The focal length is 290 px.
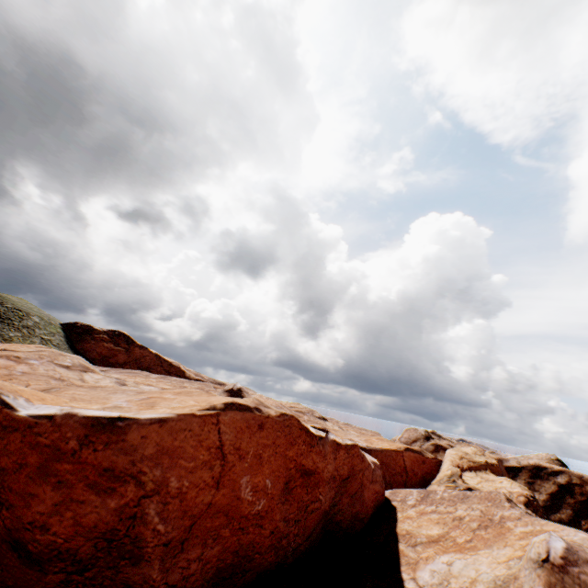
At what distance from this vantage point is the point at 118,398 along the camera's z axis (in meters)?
15.5

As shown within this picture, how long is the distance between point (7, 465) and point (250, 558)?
1123cm

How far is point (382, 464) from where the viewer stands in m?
34.5

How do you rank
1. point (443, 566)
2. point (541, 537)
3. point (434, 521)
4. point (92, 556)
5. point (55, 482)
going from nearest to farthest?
point (55, 482)
point (92, 556)
point (541, 537)
point (443, 566)
point (434, 521)

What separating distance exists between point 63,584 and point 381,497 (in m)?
21.7

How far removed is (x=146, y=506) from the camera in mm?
10719

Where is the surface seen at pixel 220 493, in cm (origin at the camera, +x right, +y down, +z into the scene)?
(-314, 860, 1266)

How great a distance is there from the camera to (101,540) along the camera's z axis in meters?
10.3

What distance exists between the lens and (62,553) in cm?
1004

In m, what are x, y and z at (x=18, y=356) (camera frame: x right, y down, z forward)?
(-16.77, 3.78, 17.92)

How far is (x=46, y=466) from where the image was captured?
9.62m

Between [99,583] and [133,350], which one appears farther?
[133,350]

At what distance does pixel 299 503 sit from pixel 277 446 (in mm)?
4696

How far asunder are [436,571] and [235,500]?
12.8 m

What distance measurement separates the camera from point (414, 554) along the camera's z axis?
60.6ft

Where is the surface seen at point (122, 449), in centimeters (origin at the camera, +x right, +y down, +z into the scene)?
(-592, 538, 1016)

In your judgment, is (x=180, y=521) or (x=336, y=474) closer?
(x=180, y=521)

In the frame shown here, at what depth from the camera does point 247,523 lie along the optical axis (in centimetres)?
1373

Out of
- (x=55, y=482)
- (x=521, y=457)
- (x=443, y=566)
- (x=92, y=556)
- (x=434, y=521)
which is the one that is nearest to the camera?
(x=55, y=482)

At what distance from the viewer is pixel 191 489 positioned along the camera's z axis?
38.7ft

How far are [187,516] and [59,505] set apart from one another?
447cm

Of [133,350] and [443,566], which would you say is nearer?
[443,566]

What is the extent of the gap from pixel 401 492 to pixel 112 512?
24195mm
